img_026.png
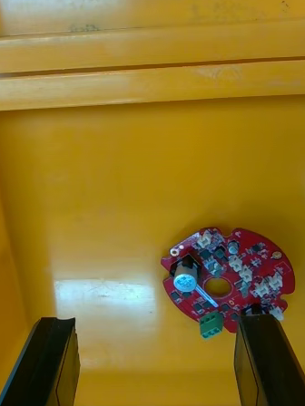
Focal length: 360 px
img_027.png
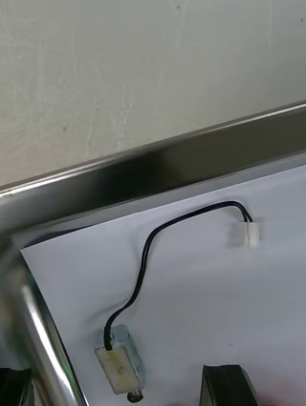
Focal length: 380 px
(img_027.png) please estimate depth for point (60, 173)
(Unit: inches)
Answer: 3.5
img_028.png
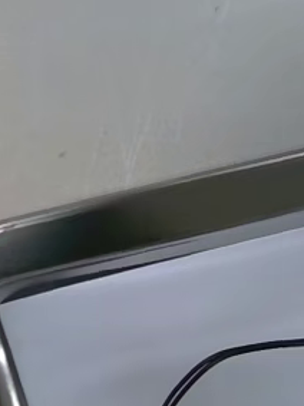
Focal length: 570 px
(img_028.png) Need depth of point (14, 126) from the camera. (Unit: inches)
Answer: 5.4
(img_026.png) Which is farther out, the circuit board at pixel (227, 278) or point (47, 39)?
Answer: circuit board at pixel (227, 278)
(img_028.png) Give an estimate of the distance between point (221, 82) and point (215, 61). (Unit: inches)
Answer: 0.2
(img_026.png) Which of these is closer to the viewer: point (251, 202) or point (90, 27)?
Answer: point (90, 27)
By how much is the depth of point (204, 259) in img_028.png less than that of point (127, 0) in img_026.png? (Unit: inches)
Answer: 2.0
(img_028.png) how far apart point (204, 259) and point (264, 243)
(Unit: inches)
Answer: 0.6
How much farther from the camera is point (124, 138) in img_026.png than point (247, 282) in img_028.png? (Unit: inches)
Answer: 3.2
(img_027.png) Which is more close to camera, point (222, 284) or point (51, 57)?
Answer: point (51, 57)
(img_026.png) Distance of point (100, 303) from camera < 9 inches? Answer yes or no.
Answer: No
